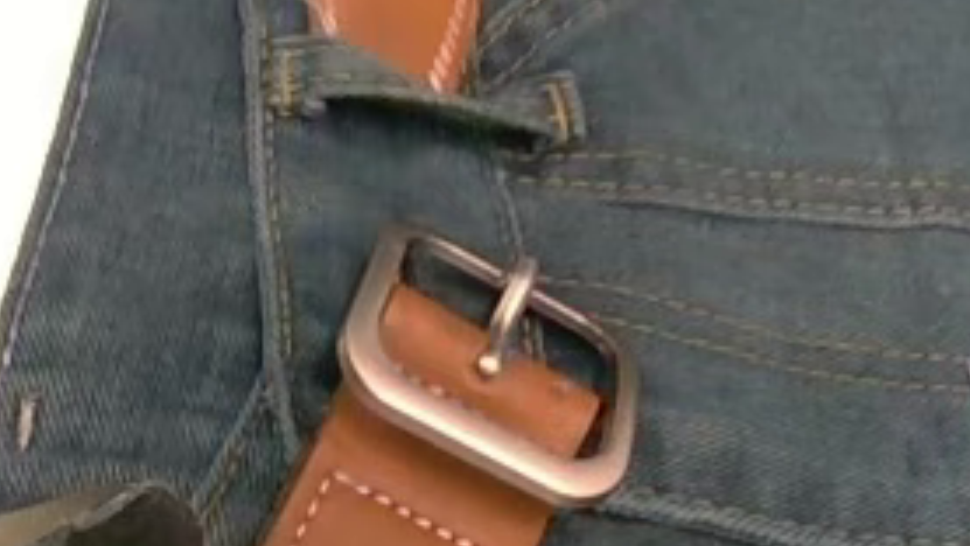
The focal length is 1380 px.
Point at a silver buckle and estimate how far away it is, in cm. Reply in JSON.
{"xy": [583, 481], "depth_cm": 17.8}
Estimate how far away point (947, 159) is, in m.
0.248
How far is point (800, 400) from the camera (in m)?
0.210
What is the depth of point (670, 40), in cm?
24.3
